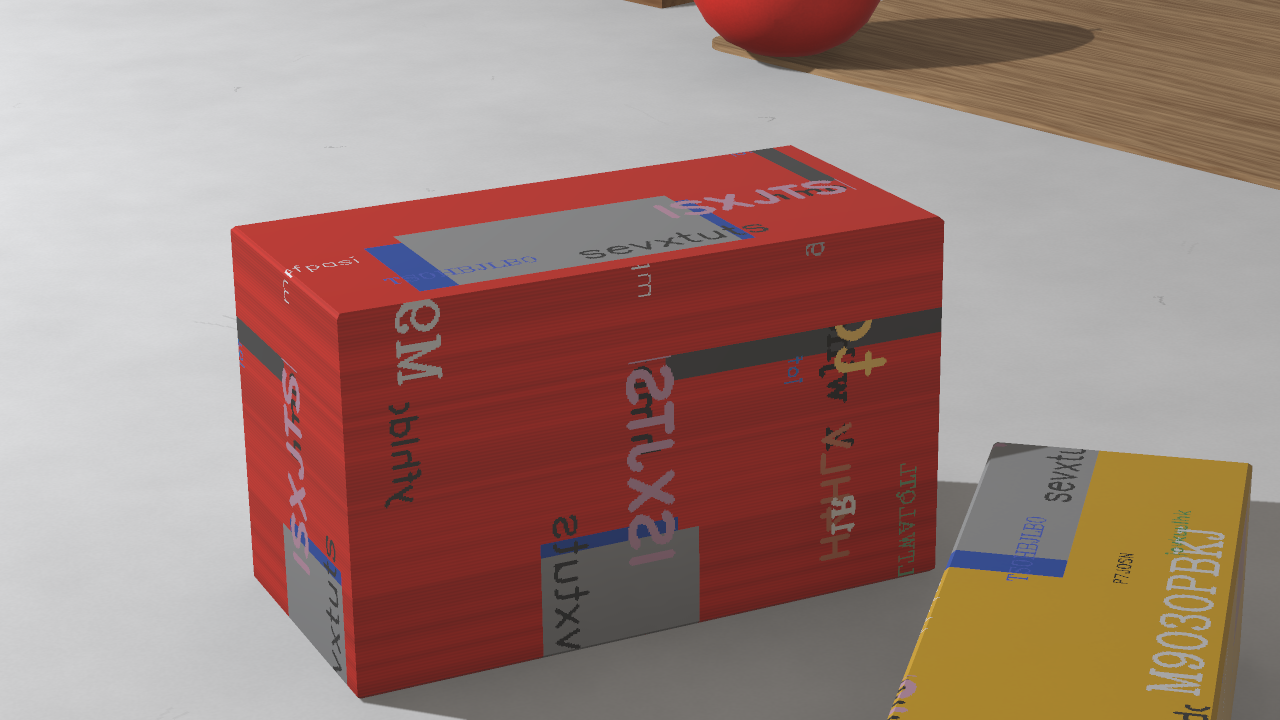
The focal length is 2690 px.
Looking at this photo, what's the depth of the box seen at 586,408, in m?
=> 0.493 m.
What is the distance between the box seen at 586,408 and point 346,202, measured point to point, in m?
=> 0.313 m.
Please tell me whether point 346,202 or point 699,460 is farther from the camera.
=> Point 346,202.
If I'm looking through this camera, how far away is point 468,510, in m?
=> 0.489 m.
